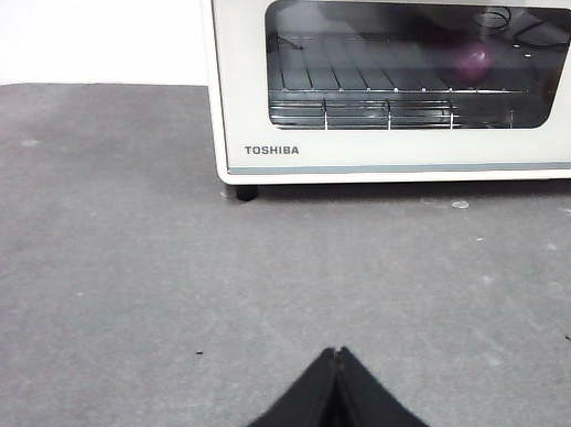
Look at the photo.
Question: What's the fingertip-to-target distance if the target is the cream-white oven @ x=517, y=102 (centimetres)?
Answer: 34.3 centimeters

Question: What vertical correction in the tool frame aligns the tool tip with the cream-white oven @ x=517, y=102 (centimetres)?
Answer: up 5.1 centimeters

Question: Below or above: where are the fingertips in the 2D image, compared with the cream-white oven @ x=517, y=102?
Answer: below

